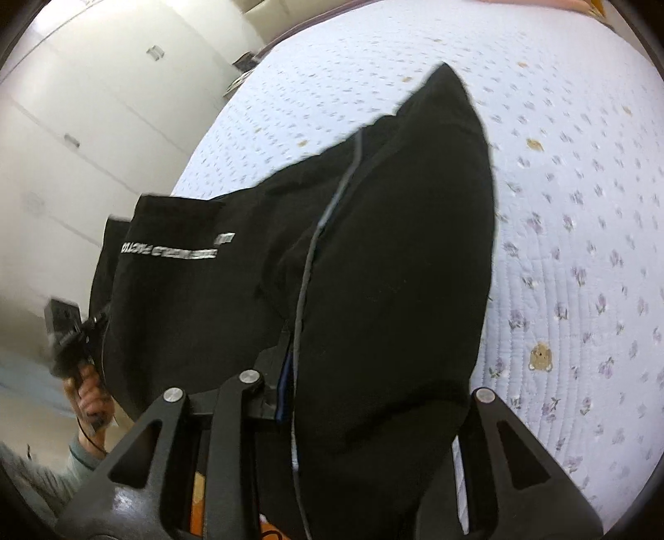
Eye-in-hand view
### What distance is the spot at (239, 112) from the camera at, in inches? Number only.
26.9

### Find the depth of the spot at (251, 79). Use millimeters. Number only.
898

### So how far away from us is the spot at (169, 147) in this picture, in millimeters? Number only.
1218

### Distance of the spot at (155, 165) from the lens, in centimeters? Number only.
116.0

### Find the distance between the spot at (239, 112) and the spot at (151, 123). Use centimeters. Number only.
94.2

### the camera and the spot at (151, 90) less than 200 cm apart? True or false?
True

